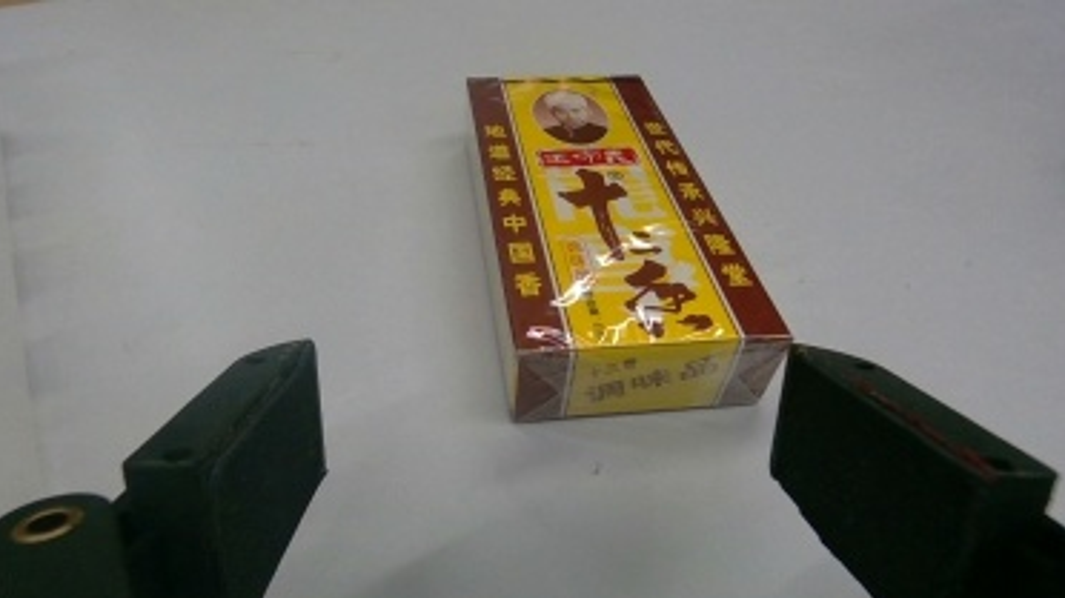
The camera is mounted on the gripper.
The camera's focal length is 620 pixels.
The box at (625,264): how wide? No need to be exact.

about 6 centimeters

If I'm looking through this camera, how far away is the box at (625,264)? No need to be exact.

about 14 centimeters

